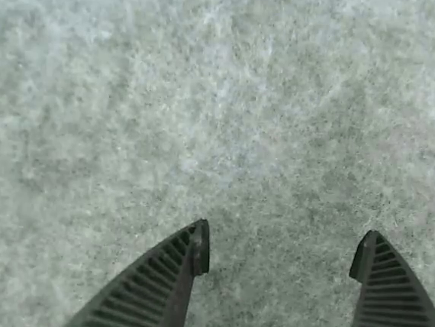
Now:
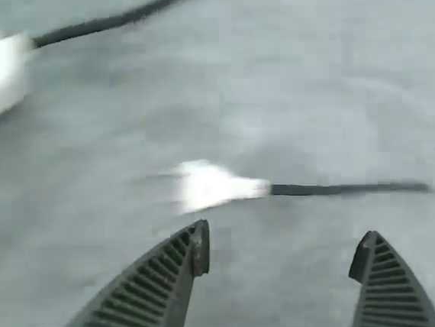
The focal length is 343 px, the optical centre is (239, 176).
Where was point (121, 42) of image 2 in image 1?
out of view
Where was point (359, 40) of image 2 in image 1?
out of view
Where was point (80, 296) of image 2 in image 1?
[58, 194]
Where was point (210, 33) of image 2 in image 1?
out of view
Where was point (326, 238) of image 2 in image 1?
[345, 100]
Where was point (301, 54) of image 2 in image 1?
out of view
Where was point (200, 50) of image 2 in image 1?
out of view
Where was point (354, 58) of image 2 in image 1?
out of view
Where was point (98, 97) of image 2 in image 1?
out of view
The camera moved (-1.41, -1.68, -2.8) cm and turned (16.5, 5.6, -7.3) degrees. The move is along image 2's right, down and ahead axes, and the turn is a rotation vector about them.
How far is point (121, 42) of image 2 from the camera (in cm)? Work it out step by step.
Same point in image 1: out of view, so can't triangulate
Depth ≈ 16.8 cm
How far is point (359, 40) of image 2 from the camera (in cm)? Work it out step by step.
Same point in image 1: out of view, so can't triangulate
Depth ≈ 22.8 cm
